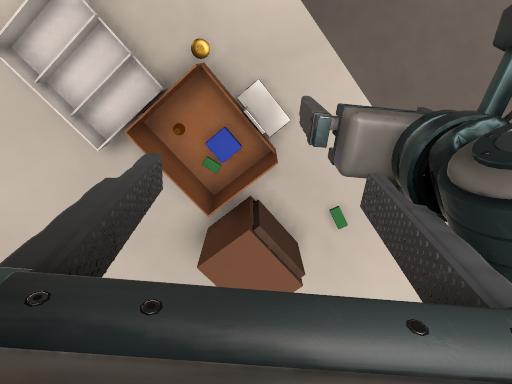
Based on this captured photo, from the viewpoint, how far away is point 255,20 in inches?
21.22

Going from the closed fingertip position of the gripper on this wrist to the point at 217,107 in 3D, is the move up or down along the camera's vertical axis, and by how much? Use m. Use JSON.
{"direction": "up", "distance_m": 0.147}

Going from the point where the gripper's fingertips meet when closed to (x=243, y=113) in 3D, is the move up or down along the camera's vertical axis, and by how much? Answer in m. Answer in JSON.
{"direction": "up", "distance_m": 0.131}

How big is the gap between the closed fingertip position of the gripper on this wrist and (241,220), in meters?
0.390

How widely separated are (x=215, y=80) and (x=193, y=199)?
20.6cm

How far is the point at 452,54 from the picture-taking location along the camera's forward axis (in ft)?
4.182

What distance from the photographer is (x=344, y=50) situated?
1271mm

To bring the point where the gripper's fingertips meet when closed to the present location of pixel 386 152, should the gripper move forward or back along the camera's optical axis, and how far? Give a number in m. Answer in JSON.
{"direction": "forward", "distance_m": 0.021}

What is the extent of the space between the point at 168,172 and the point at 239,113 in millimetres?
168

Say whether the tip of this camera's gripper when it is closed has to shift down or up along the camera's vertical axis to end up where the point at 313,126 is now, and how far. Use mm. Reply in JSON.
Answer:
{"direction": "up", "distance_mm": 47}

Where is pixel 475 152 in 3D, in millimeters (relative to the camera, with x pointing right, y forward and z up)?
(94, 139, 17)

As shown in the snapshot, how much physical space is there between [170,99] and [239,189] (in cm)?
20.6

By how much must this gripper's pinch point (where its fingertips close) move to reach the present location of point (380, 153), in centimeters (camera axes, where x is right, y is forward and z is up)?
(8.3, 2.1, 2.0)

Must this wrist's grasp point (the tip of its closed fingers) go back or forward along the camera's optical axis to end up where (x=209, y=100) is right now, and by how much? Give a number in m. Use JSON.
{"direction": "forward", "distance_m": 0.380}

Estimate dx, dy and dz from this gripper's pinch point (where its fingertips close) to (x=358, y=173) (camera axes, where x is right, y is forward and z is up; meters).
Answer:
(0.069, 0.027, 0.006)

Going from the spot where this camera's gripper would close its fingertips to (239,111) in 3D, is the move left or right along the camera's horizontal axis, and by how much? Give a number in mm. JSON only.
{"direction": "left", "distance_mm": 34}

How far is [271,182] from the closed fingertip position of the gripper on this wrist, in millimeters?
446

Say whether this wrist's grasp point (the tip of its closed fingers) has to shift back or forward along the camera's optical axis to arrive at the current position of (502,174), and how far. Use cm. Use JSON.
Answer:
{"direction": "back", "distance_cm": 8.4}

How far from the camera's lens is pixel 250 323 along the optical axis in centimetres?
6.8

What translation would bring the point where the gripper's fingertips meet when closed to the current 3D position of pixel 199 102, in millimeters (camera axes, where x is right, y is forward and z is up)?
(-108, 381, 155)
